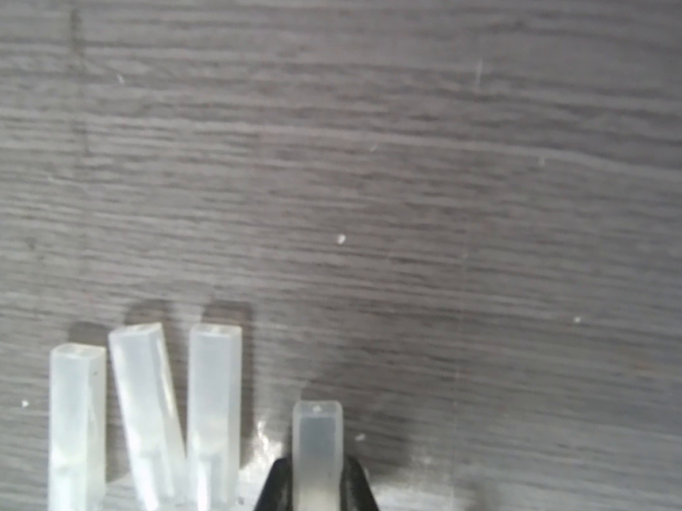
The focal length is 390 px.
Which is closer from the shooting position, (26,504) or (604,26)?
(604,26)

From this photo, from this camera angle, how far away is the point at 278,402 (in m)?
0.095

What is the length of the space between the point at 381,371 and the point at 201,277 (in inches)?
1.88

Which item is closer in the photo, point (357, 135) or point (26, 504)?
point (357, 135)

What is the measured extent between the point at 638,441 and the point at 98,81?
0.475 feet

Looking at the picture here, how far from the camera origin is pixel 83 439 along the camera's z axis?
9.1 cm

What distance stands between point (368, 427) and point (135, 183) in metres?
0.078

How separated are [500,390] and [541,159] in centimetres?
4.9

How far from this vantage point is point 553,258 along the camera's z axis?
0.281ft

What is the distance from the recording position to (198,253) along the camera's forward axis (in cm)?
8.9

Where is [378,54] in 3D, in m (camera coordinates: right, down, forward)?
(0.007, -0.038, 0.079)

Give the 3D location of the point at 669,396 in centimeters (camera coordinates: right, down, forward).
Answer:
(7.4, 3.0, 9.1)

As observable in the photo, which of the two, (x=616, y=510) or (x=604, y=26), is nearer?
(x=604, y=26)

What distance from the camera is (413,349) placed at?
91mm

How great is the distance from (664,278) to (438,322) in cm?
4.8

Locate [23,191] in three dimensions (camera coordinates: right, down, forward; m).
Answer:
(-0.076, -0.014, 0.088)

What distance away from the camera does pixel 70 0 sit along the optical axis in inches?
3.10

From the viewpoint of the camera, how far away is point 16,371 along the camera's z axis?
98 mm

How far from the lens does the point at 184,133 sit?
3.29 inches

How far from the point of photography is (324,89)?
0.080 m

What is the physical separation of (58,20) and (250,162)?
49mm
